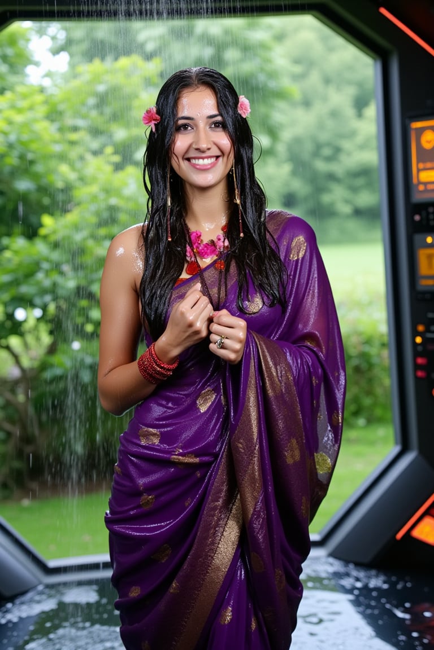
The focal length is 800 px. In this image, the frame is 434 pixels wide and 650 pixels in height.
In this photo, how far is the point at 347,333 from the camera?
647cm

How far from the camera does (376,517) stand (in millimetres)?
3131

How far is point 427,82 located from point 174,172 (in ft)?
5.18

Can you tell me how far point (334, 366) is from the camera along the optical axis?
5.74 feet

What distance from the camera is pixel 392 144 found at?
303 centimetres

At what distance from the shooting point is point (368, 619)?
8.98 feet

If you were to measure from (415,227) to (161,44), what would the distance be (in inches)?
126

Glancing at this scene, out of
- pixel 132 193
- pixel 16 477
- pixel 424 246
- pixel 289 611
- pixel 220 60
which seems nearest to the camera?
pixel 289 611

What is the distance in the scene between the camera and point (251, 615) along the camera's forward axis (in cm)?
159

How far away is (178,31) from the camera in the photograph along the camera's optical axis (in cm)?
515

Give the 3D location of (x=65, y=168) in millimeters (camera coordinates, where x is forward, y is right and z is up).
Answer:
(4168, -790, 816)

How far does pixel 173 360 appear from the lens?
1598mm

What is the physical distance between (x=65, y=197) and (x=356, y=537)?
2.45m

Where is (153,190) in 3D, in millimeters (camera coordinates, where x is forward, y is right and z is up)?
(1743, -139, 293)

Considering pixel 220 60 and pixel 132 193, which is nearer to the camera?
pixel 132 193

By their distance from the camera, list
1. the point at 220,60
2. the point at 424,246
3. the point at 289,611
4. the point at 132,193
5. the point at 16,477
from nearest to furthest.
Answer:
1. the point at 289,611
2. the point at 424,246
3. the point at 132,193
4. the point at 16,477
5. the point at 220,60

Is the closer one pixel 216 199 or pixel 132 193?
pixel 216 199

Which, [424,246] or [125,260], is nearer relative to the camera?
[125,260]

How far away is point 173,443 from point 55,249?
2955 millimetres

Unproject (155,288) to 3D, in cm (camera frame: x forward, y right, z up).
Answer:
(168, -13, 8)

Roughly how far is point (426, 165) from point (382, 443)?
3.87 metres

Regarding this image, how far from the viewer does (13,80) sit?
502cm

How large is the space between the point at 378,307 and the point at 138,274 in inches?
213
